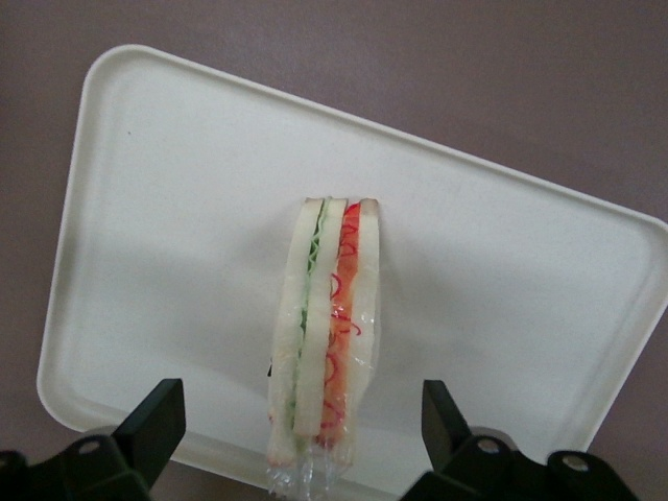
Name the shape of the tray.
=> Rectangular with rounded corners
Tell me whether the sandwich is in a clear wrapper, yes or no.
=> Yes, it is.
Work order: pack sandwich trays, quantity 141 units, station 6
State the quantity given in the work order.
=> 141 units
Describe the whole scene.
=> A sandwich with green and reddish-orange fillings, in clear plastic wrap, lies on an off-white tray. The tray rests on a plain brownish-gray surface. Two black gripper fingers reach in from the bottom corners of the view.
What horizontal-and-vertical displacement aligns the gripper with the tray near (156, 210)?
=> Left by 10.5 centimeters, up by 6.5 centimeters.
